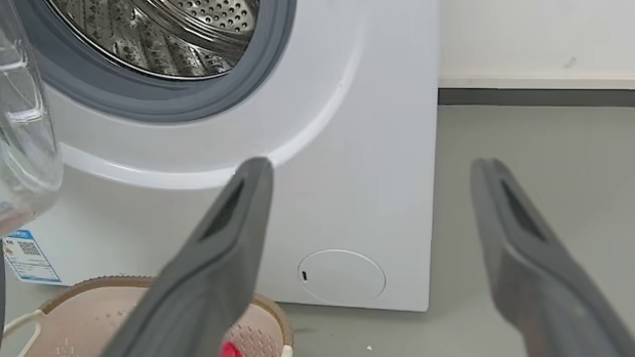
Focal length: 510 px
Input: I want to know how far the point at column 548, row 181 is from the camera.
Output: It's roughly 89.6 cm from the lens.
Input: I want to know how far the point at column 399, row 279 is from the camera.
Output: It's roughly 64.2 cm from the lens.
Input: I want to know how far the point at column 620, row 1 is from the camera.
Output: It's roughly 91.6 cm from the lens.
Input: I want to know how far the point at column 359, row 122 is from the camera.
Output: It's roughly 50.1 cm from the lens.
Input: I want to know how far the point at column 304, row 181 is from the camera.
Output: It's roughly 56.4 cm from the lens.
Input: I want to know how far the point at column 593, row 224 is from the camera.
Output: It's roughly 80.0 cm from the lens.
